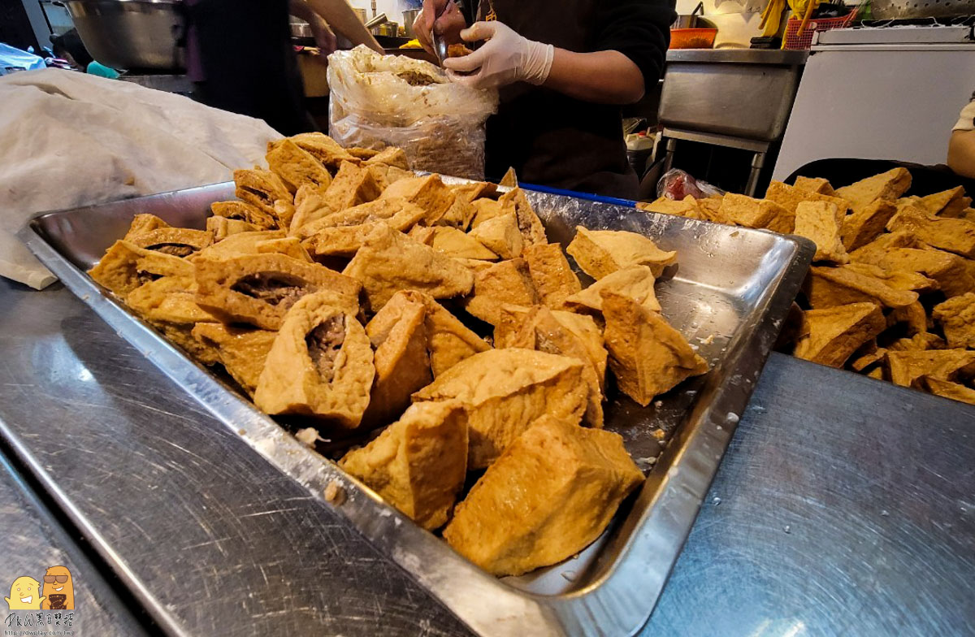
Q1. Width of the white latex glove please.
A1. roughly 80 millimetres

Q2. Tell me the distance from the camera to the white latex glove.
A2. About 753 millimetres from the camera.

Q3. distance from camera to the plastic bag at 409,111?
A3. The plastic bag at 409,111 sits about 752 millimetres away.

